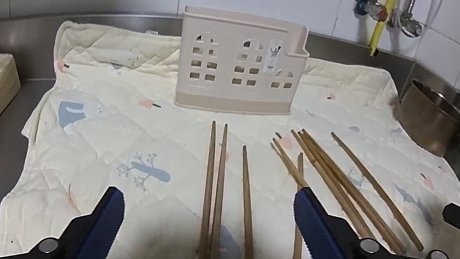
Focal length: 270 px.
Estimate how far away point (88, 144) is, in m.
0.30
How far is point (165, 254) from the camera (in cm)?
20.8
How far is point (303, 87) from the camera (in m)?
0.51
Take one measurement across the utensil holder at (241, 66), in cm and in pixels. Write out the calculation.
Actual span ~ 15.3 cm
Edges: (237, 112), (248, 14)
Span in the image = sqrt((248 - 237)**2 + (112 - 14)**2) = 99 px
